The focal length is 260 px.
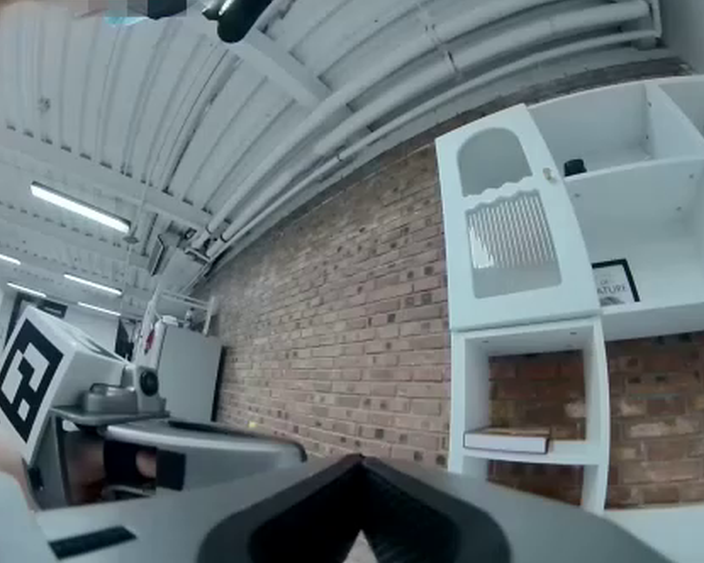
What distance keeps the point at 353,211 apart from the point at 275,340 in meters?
0.925

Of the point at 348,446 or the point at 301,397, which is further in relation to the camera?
the point at 301,397

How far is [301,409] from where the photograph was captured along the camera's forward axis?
1195 millimetres

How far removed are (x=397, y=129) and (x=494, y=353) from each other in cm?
141.1

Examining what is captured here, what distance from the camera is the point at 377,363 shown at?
39.17 inches

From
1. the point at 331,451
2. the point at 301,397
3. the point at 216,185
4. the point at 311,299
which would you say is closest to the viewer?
the point at 331,451

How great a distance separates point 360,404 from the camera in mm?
971

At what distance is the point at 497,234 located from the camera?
1.760 ft

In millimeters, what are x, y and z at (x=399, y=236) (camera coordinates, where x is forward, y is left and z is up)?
(1186, -217, 211)

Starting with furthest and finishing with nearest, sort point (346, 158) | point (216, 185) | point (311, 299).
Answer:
point (216, 185)
point (346, 158)
point (311, 299)

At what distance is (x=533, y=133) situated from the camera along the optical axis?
0.556 m

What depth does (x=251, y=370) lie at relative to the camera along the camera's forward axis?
5.459 feet

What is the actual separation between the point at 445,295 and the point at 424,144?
2.983 feet

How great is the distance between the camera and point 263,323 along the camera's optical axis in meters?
1.760

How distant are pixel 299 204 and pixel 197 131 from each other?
3.344 feet

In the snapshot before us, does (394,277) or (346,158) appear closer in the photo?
(394,277)

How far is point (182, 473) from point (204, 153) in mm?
2542

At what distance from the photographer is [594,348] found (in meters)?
0.336

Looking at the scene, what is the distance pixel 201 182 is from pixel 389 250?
2.130 m

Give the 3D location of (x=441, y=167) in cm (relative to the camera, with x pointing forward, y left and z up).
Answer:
(72.7, -25.9, 34.7)

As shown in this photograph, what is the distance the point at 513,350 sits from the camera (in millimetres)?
557

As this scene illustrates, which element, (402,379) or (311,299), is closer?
(402,379)

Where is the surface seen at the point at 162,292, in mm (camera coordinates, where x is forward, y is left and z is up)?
(2193, 1820, -39)
